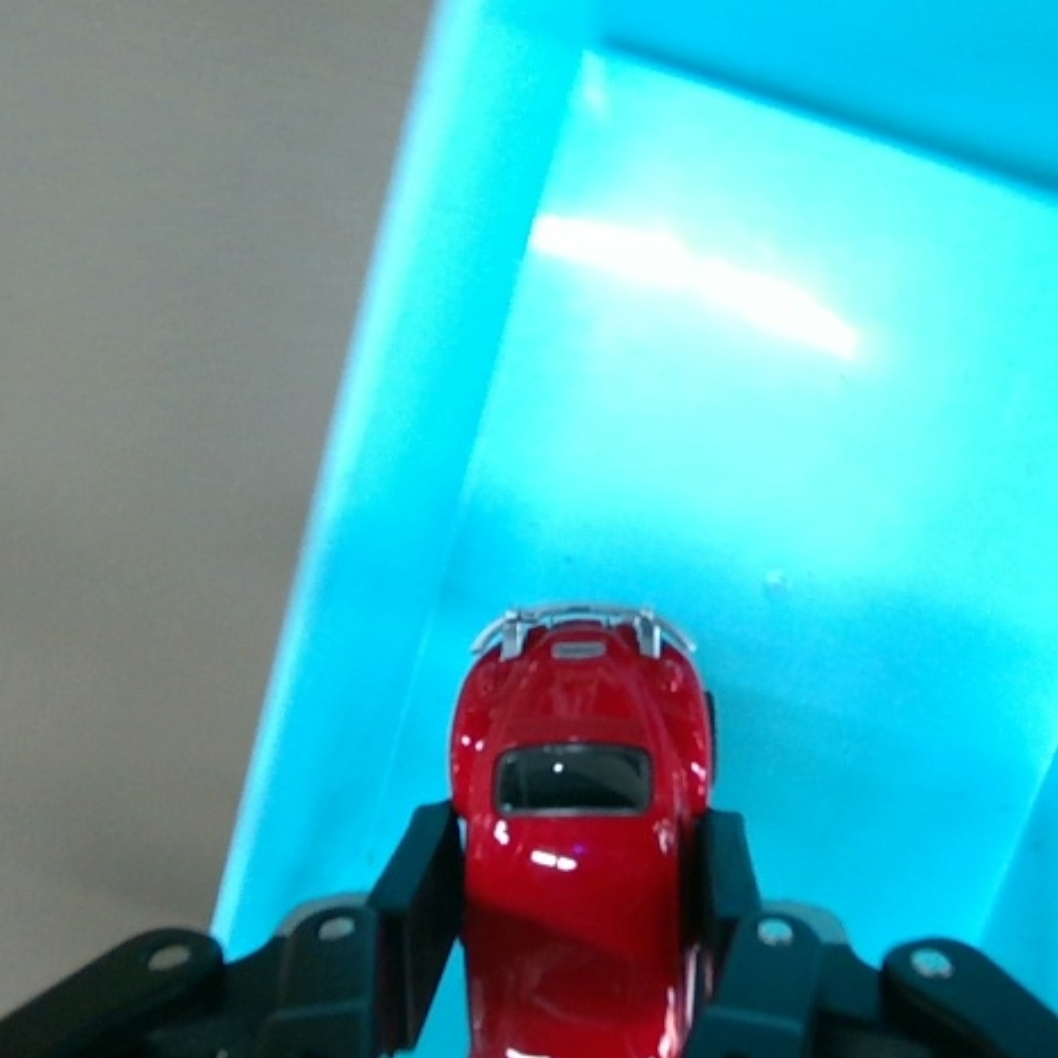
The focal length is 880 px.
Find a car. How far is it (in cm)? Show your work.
Location: (583, 708)
Endpoints: (465, 842), (692, 842)
Span in pixels = 692 - 465 = 227 px
Physical span ≈ 3.7 cm
Distance = focal length * physical span / span in pixels = 880 * 3.7 / 227 = 14.3 cm
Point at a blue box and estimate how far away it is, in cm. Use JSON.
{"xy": [897, 337], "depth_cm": 27.9}
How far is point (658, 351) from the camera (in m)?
0.282
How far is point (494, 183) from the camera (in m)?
0.227
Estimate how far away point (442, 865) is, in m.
0.143
